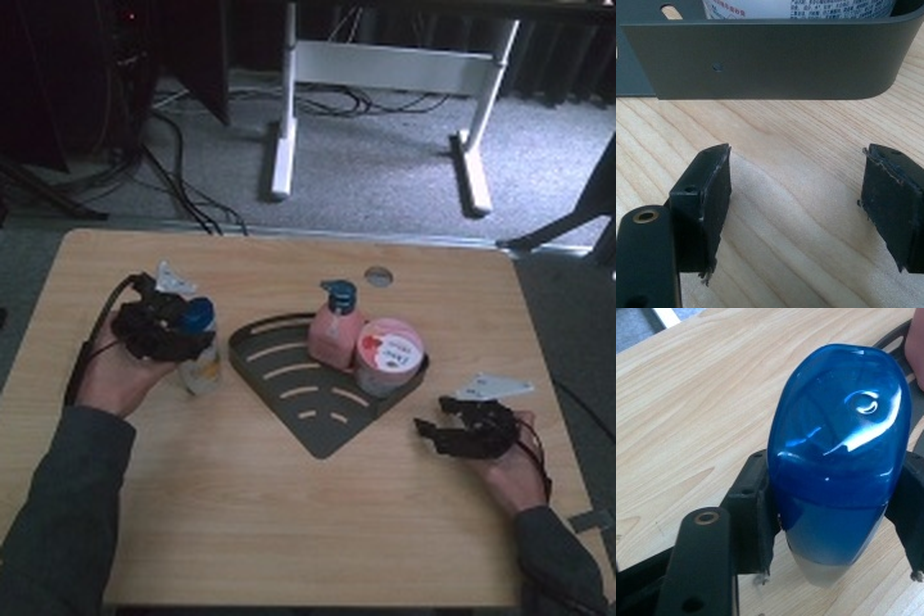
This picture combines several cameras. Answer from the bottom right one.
How far do you reckon the bottle near (838, 467) is from the spot at pixel (783, 356)? [centimeters] Answer: I get 24.9 cm.
Could you estimate how far the bottle near (838, 467) is from the camera? [centimeters] Answer: Roughly 7.7 cm from the viewpoint.
Taking 20 cm as the threshold, is the spot at pixel (783, 356) beyond it from the camera? (Y/N) Answer: Y.
Checking: how far is the spot at pixel (637, 353) from my camera right now? [centimeters] Answer: It's roughly 33.8 cm from the lens.
